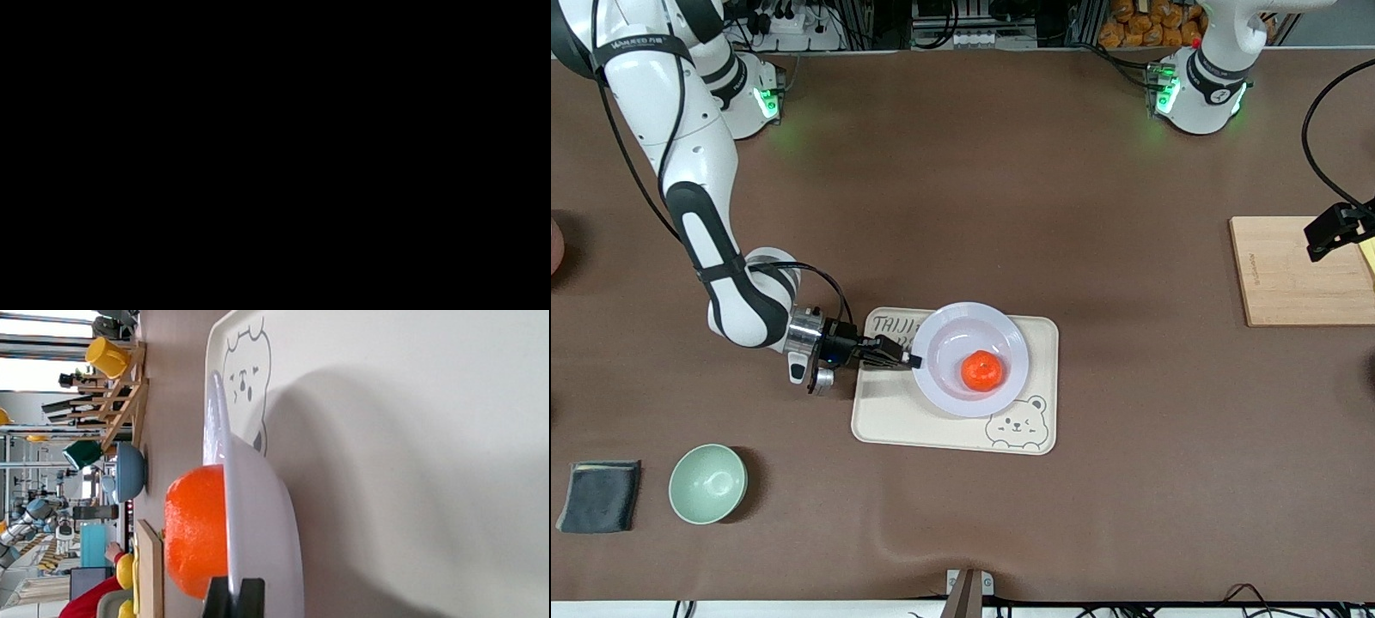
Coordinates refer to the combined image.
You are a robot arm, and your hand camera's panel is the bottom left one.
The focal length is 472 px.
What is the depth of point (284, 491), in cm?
21.1
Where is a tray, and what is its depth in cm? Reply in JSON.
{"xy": [460, 380], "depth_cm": 14.1}
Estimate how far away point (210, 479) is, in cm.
23.1
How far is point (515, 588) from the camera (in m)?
0.12
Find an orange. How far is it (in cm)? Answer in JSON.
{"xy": [196, 533], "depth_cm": 21.7}
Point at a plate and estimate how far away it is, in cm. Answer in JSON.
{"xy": [268, 502], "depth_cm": 19.2}
